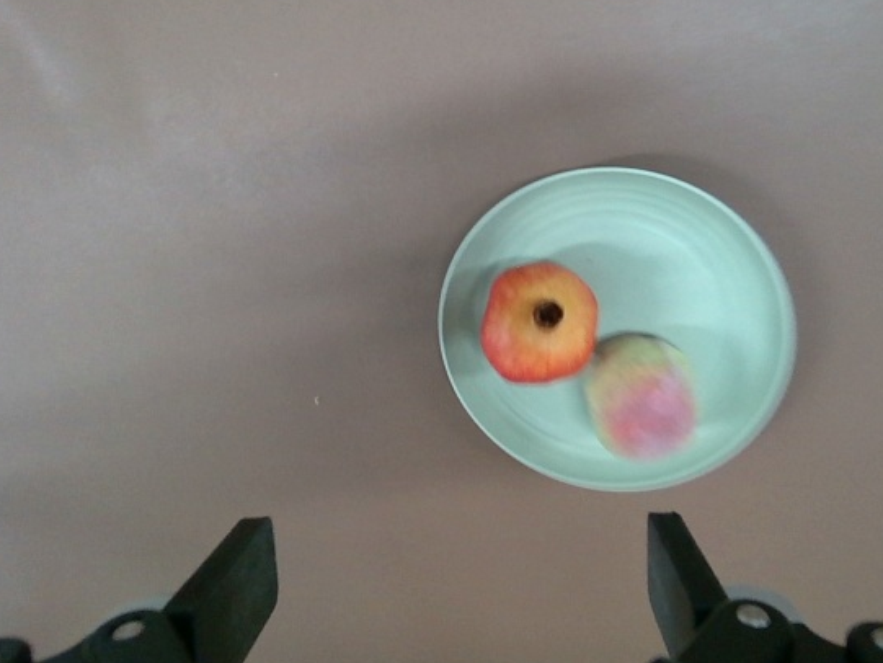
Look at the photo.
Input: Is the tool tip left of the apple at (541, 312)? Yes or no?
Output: yes
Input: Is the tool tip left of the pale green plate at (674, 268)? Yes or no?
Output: yes
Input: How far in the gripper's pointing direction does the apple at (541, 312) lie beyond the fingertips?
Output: 199 mm
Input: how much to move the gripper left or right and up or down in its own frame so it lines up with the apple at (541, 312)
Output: 34 mm to the right and 27 mm up
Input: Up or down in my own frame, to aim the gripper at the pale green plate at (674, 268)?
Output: up
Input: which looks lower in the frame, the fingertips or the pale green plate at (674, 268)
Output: the fingertips
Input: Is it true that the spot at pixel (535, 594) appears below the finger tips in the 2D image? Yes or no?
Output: yes
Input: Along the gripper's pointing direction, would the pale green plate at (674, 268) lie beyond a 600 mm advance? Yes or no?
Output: no
